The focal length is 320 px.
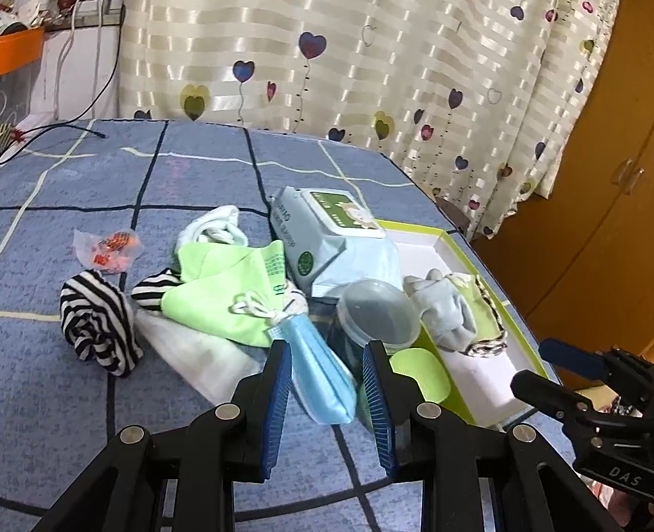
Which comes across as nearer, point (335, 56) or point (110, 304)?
point (110, 304)

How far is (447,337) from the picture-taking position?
307 mm

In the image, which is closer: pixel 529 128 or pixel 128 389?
pixel 128 389

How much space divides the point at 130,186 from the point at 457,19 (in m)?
0.785

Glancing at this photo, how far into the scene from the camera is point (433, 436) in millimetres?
68

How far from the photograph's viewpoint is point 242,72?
0.530 metres

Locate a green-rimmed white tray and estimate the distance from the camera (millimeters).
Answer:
(451, 242), 451 millimeters

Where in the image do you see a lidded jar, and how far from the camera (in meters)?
(378, 315), 0.247 meters

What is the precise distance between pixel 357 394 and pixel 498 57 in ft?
3.155

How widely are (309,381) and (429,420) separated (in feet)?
0.485

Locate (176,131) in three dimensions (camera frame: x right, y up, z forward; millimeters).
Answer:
(-269, 242, 496)

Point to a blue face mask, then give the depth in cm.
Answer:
(321, 372), 21.0 cm

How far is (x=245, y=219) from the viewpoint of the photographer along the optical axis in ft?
1.195

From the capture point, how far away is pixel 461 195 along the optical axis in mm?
1051

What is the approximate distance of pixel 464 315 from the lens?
0.310 meters

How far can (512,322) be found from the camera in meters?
0.351

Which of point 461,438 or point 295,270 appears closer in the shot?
point 461,438

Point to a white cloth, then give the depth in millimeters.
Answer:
[195, 346], 212 millimeters

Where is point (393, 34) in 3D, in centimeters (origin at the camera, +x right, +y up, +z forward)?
(15.7, 54.5, 59.9)

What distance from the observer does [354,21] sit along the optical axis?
544mm

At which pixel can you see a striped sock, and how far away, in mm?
(96, 324), 177 mm

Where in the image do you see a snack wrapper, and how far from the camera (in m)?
(107,248), 0.241 m
